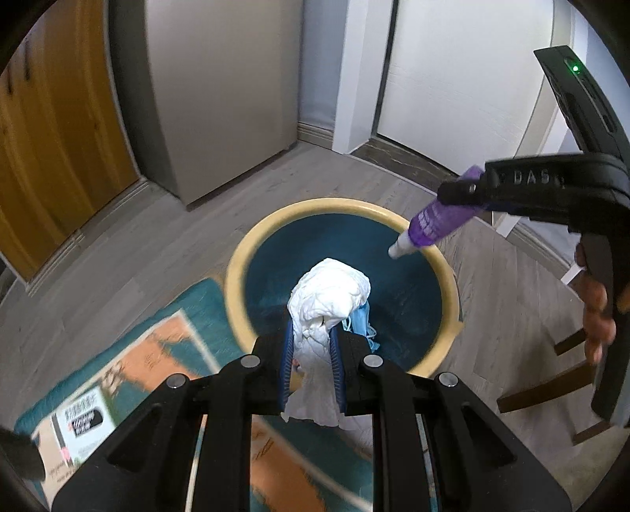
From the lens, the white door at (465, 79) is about 65.9 cm away.
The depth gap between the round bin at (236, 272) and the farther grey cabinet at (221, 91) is 27.4 cm.
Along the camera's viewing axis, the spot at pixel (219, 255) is 59.4 cm out.
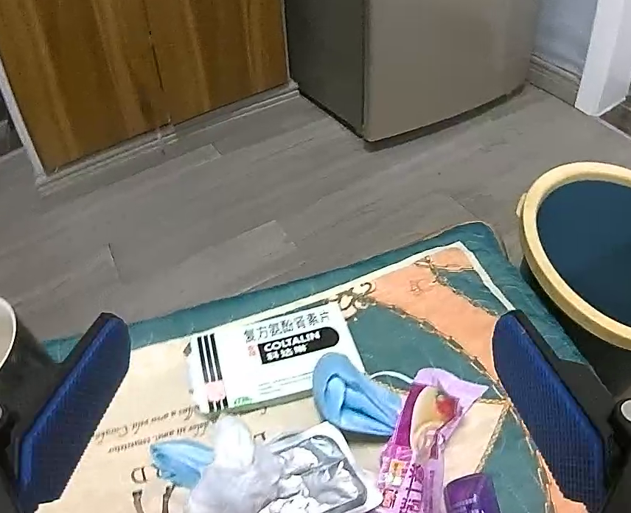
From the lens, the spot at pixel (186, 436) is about 32.3 cm away.
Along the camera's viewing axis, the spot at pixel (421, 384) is 28.9 cm out.
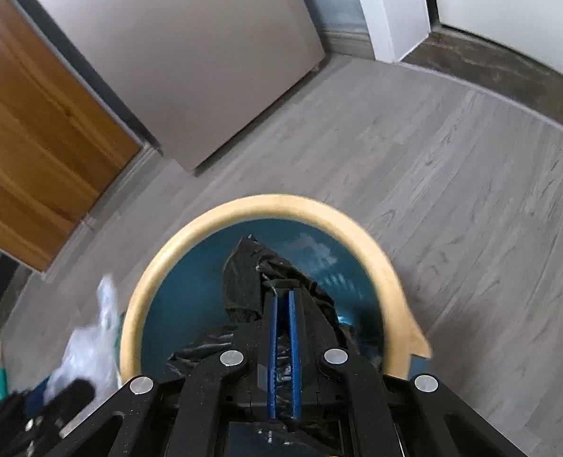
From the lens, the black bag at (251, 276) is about 13.1 cm away.
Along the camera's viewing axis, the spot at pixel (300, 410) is 6.3 cm out.
